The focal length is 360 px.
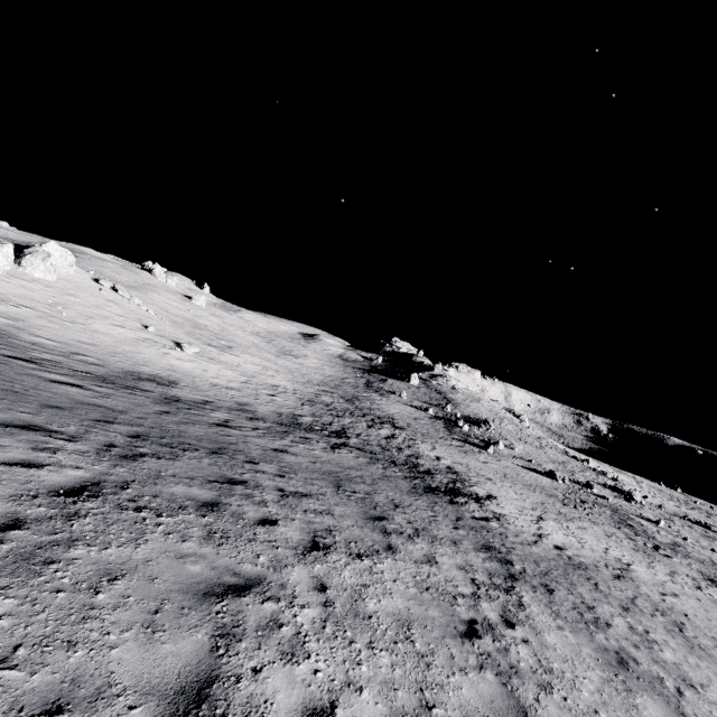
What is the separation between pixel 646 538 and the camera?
2562 cm

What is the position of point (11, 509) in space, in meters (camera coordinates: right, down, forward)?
(-4.42, 1.92, 4.57)

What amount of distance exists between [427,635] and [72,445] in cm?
752

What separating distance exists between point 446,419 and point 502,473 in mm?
28030

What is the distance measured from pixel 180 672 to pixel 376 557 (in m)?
4.90

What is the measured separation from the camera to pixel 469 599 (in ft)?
24.2

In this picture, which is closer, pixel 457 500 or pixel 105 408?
pixel 105 408

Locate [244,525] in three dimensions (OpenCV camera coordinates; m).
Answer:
(-2.11, 3.11, 6.65)

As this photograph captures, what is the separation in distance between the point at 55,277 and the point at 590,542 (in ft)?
139

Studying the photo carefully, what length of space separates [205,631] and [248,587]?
106 centimetres

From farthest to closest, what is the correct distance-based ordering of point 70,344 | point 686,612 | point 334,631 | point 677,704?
1. point 70,344
2. point 686,612
3. point 677,704
4. point 334,631

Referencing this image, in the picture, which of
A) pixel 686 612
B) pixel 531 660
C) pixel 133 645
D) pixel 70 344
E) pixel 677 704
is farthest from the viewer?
pixel 70 344

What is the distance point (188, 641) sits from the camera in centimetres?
362

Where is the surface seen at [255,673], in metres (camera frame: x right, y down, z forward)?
(-1.02, 3.15, 3.58)

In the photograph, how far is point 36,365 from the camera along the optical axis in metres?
13.8

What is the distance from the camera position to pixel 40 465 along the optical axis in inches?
235

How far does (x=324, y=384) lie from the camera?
56.6 meters

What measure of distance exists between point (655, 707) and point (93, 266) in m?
72.5

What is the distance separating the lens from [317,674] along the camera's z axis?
390 centimetres

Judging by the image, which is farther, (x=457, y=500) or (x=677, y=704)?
(x=457, y=500)

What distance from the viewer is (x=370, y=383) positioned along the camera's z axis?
73.3m

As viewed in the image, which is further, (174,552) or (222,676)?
(174,552)

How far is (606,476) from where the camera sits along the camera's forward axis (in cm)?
5541
